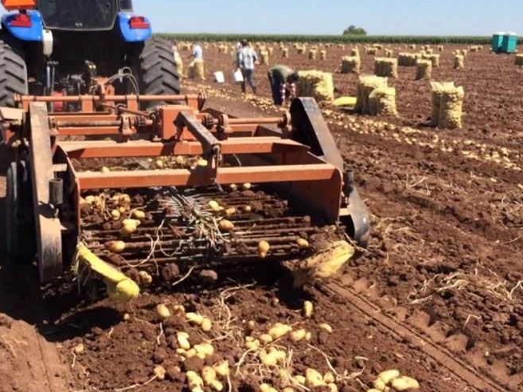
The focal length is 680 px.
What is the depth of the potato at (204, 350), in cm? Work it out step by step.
Endpoints: (194, 345), (212, 354)
Actual size ≈ 11.8 cm
Apparent size = √((212 - 194)² + (354 - 345)²) = 20 px
Distance from the camera = focal length · actual size / apparent size = 680 · 11.8 / 20 = 401.2 cm
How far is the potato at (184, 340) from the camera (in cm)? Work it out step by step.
Endpoints: (184, 332), (184, 350)
Actual size ≈ 10.6 cm
Apparent size = 350 - 332 = 18 px
Distance from the camera = focal length · actual size / apparent size = 680 · 10.6 / 18 = 400.4 cm
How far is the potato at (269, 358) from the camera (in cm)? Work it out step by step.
Endpoints: (259, 358), (277, 358)
Actual size ≈ 10.1 cm
Apparent size = 277 - 259 = 18 px
Distance from the camera = focal length · actual size / apparent size = 680 · 10.1 / 18 = 381.6 cm
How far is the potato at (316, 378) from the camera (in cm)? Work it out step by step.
Endpoints: (304, 377), (323, 377)
Actual size ≈ 10.0 cm
Apparent size = 323 - 304 = 19 px
Distance from the camera = focal length · actual size / apparent size = 680 · 10.0 / 19 = 357.9 cm
